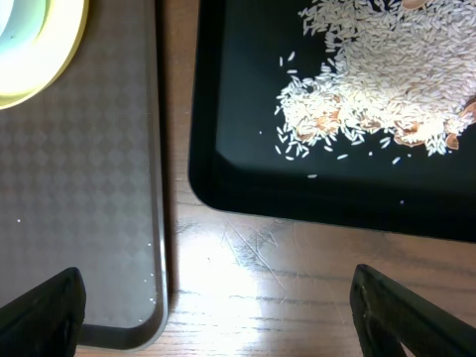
<question>Work out how far left or right the black tray at pixel (455, 196) is from the claw. (Unit: millimeters)</question>
<answer>169 to the right</answer>
<question>Estimate depth: the black tray at pixel (455, 196). (Unit: millimeters) Digits only.</question>
<answer>221</answer>
